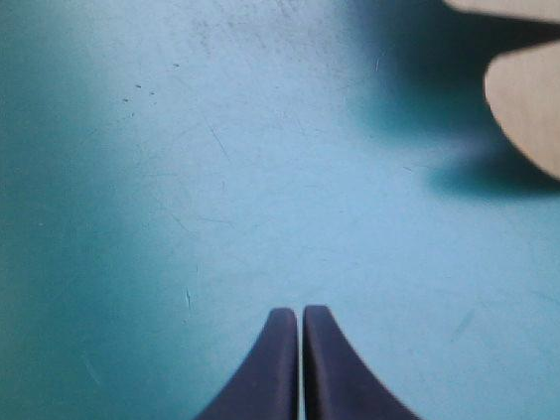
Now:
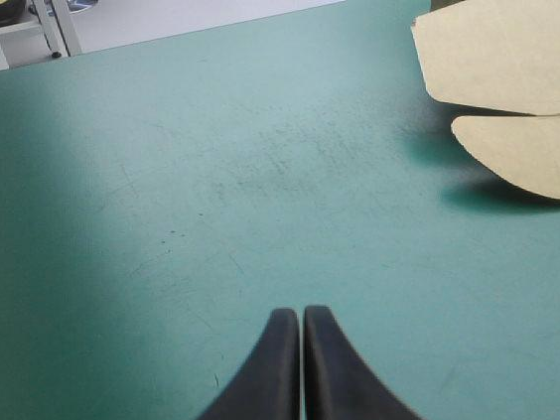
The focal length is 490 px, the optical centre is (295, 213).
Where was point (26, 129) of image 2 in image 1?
out of view
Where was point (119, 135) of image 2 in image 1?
out of view
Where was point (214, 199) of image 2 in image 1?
[196, 44]
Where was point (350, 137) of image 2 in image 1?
out of view
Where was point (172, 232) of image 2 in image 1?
[138, 87]
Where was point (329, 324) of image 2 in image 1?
on the gripper
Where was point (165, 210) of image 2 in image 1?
[129, 52]
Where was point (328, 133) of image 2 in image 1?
out of view
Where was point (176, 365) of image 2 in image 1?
[140, 273]
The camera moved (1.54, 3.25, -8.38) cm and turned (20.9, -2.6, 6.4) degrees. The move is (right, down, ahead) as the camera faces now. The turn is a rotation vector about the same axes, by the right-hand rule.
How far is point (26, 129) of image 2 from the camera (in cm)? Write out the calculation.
Match in image 1: out of view, so can't triangulate
Depth by eye ≈ 54.3 cm
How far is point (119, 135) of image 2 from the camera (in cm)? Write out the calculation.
Match in image 1: out of view, so can't triangulate
Depth by eye ≈ 52.7 cm
